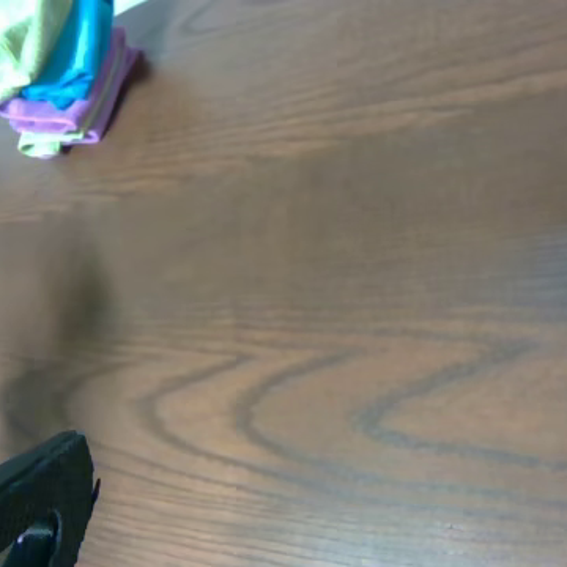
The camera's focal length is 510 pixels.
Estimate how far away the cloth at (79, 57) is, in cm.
52.0
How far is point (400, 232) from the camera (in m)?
0.358
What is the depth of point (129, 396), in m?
0.418
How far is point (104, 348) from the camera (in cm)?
45.4
